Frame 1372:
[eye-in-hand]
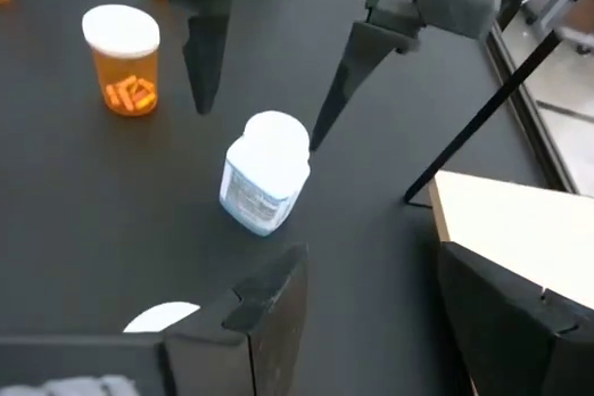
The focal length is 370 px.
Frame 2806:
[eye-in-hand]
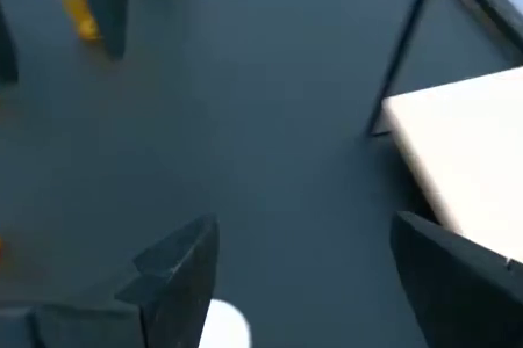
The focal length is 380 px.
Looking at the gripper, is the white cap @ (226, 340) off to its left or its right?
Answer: Left
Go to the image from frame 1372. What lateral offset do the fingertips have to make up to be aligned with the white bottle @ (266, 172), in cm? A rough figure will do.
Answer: Left 5 cm
